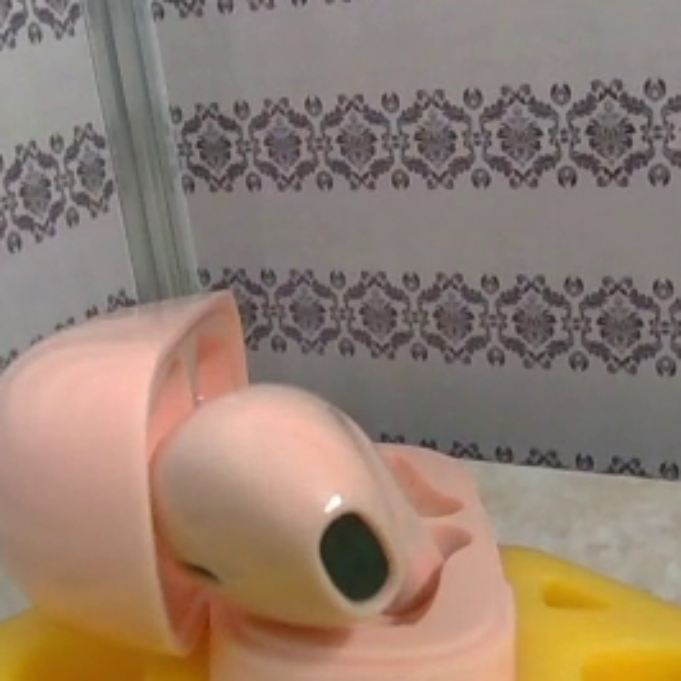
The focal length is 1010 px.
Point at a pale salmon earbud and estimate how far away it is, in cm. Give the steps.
Position in the image: (282, 508)
Endpoints: (210, 402), (349, 620)
Size in the image = √((349 - 210)² + (620 - 402)²) = 259 px
True size ≈ 1.5 cm
Depth = focal length × true size / size in the image = 1010 × 1.5 / 259 = 5.8 cm
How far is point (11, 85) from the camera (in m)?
0.683
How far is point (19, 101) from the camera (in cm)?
68.8
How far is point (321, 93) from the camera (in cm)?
71.9
